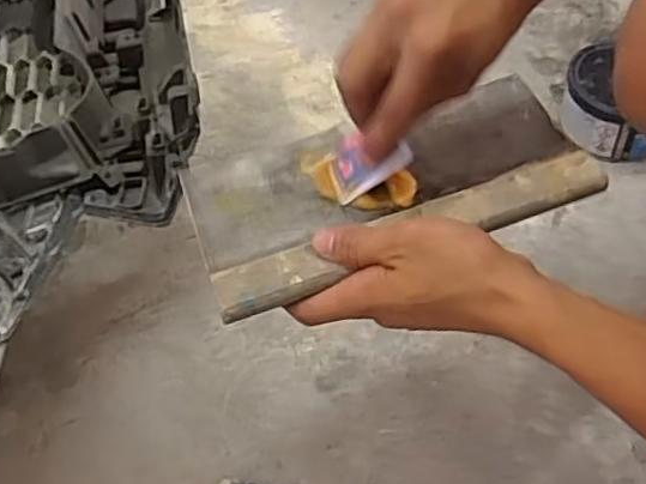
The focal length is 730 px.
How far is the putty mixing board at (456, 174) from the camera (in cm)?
46.3
